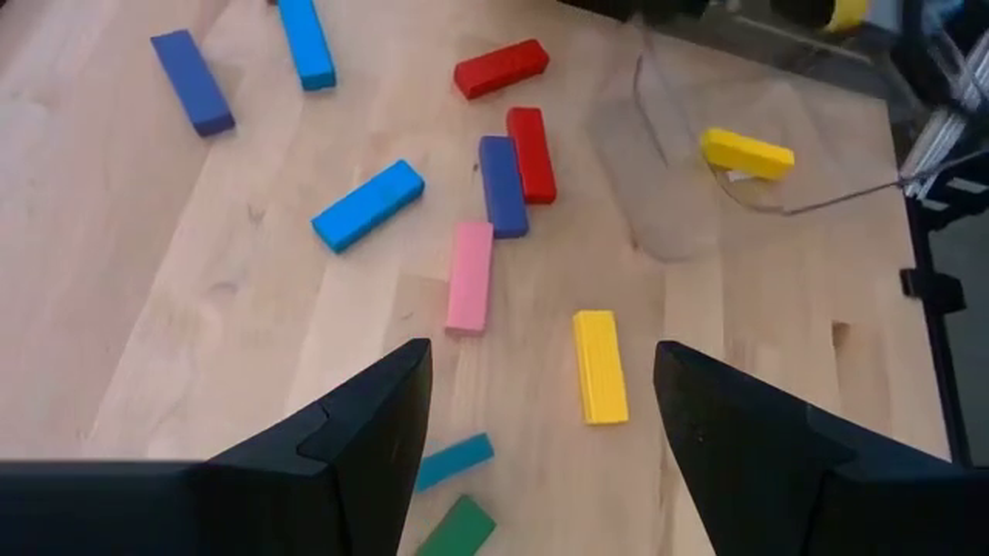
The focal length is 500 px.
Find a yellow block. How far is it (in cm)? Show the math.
Location: (603, 379)
Edges: (593, 311), (607, 422)
Size in pixels = √((607 - 593)² + (422 - 311)²) = 112 px
Real size ≈ 7.2 cm
Depth = focal length · real size / size in pixels = 500 · 7.2 / 112 = 32.1 cm
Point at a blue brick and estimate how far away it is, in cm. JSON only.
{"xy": [499, 162], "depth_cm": 35.7}
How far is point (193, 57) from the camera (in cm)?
33.4
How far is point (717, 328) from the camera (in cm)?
36.3
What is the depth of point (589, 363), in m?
0.320
